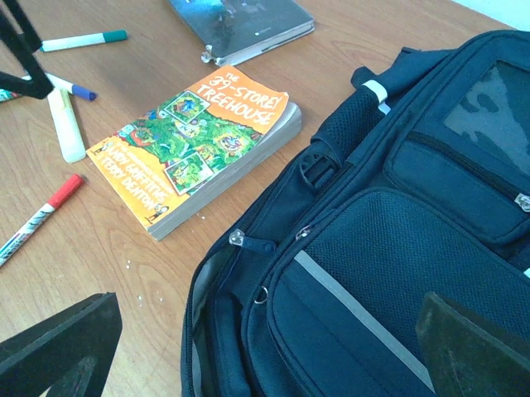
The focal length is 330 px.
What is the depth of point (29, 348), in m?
0.062
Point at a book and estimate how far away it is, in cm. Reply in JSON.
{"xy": [174, 159], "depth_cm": 33.0}
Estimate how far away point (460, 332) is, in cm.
7.4
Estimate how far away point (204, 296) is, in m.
0.244
